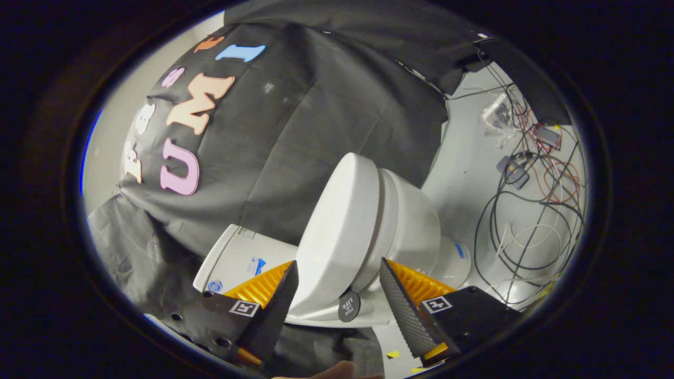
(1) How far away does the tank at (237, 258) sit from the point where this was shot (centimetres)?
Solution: 41.8 centimetres
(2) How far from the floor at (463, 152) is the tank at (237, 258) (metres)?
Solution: 0.889 metres
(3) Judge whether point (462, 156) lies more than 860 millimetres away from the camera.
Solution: nope
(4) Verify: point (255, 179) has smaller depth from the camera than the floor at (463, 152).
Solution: nope
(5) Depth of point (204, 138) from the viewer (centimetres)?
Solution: 57.3 centimetres
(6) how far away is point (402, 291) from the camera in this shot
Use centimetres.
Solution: 8.9 centimetres
